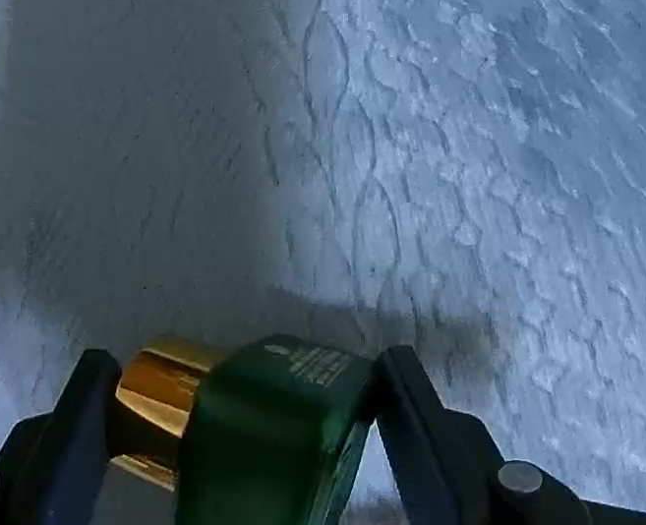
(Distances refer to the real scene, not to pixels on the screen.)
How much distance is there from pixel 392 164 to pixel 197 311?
0.184 ft

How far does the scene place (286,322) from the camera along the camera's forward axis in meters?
0.14

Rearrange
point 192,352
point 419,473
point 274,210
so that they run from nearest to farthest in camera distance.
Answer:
point 419,473
point 192,352
point 274,210

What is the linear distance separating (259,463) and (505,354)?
0.06 m

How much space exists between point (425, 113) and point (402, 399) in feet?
0.21

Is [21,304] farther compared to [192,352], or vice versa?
[21,304]

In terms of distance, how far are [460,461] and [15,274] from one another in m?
0.12

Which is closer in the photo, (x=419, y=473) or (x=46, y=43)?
(x=419, y=473)

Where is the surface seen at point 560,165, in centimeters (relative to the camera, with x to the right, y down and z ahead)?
(5.4, -2.0, 12.8)

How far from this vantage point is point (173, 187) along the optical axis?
0.14 metres

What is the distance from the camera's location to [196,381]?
10.8cm

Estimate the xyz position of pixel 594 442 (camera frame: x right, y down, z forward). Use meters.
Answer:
(0.062, 0.042, 0.125)

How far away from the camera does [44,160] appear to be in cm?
14.8

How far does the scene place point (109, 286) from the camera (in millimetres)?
144

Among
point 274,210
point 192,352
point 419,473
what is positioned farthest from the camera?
point 274,210

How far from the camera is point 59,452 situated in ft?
0.28

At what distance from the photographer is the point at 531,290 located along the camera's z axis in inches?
5.05

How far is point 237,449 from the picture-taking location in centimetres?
9.9

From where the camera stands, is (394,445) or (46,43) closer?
(394,445)

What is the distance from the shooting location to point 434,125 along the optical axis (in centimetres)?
13.2

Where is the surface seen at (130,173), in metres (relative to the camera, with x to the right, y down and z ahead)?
(-0.047, -0.022, 0.143)

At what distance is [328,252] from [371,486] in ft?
0.18

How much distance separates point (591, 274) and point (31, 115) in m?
0.15
